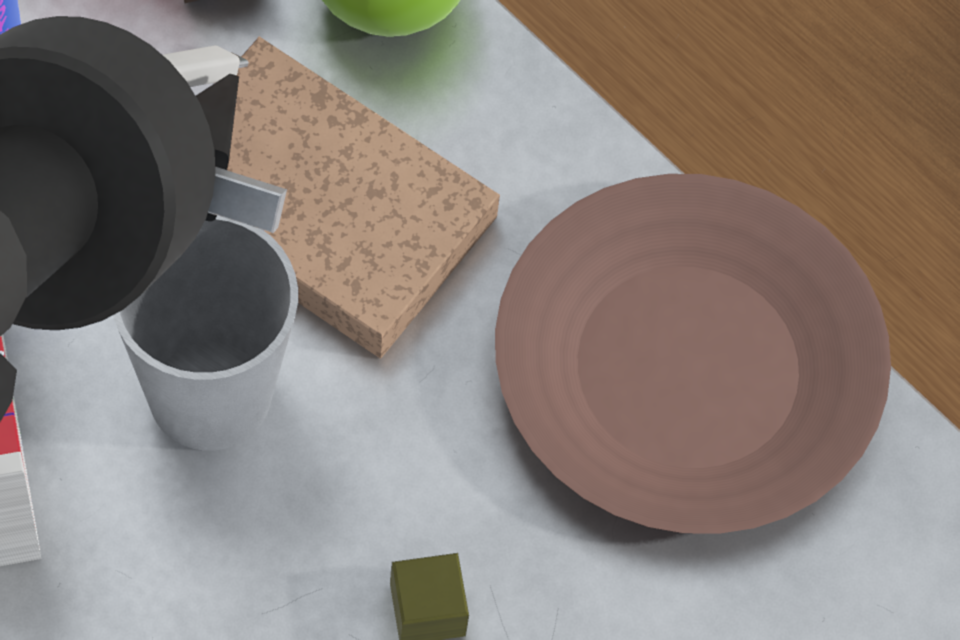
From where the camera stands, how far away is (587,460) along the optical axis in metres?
1.28

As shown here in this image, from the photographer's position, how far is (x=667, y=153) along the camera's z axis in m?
2.45

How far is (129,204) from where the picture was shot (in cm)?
81.0

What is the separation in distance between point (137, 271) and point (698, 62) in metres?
1.71

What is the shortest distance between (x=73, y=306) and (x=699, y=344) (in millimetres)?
541

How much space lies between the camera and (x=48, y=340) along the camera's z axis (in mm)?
1310

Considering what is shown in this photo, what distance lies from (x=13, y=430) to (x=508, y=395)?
0.22m

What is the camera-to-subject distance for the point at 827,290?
132.6 cm

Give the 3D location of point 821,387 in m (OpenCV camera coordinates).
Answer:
(0.149, 0.030, 1.312)

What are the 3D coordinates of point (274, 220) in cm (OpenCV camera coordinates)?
(-5.8, -2.8, 84.5)

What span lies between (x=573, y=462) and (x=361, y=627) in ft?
0.38

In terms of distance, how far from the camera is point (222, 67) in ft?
3.09

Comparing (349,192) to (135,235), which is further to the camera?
(349,192)

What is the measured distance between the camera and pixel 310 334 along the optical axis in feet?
4.33

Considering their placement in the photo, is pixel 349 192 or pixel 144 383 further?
pixel 349 192

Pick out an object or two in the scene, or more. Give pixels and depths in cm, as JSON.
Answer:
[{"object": "box", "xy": [353, 198], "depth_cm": 132.3}, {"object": "plate", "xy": [692, 353], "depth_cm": 132.1}]

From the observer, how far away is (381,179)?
132.8 cm

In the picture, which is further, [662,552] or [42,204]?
[662,552]
